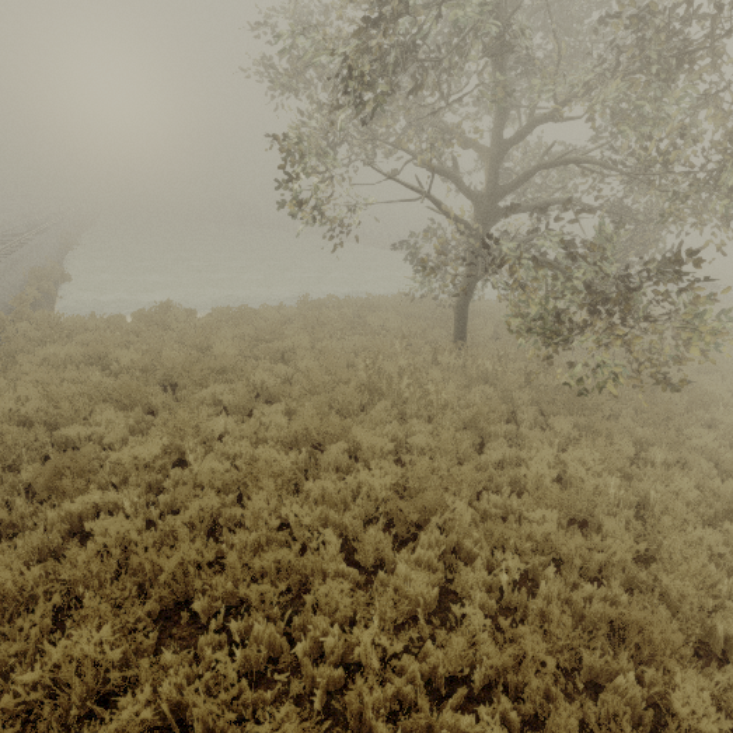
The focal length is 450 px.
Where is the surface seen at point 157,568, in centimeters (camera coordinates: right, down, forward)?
(-212, 207, 458)

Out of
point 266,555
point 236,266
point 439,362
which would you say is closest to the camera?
point 266,555

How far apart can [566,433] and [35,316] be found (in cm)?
1344

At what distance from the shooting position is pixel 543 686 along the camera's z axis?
3603mm

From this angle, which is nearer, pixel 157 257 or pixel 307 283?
pixel 307 283

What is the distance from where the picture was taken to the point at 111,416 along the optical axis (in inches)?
309

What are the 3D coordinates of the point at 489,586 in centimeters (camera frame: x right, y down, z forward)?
(138, 246, 479)

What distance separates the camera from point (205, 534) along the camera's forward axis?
5.68 meters

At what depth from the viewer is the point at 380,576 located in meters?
4.88

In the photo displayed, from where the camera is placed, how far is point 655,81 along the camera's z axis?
7822 mm

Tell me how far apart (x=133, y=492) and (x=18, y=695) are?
2.61 m

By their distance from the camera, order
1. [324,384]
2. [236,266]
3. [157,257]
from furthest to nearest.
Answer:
[157,257] > [236,266] > [324,384]

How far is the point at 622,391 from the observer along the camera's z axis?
10.2 meters

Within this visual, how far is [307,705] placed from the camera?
3.42 meters

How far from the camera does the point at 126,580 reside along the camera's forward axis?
468 centimetres

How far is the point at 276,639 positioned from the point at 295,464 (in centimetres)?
292

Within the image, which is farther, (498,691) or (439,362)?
(439,362)

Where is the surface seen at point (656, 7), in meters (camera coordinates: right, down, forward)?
(4.08, -5.01, 6.38)

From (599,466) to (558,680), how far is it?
3.57 m

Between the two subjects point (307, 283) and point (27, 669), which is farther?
point (307, 283)

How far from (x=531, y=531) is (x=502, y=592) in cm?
89

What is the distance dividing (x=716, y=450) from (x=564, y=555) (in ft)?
17.7
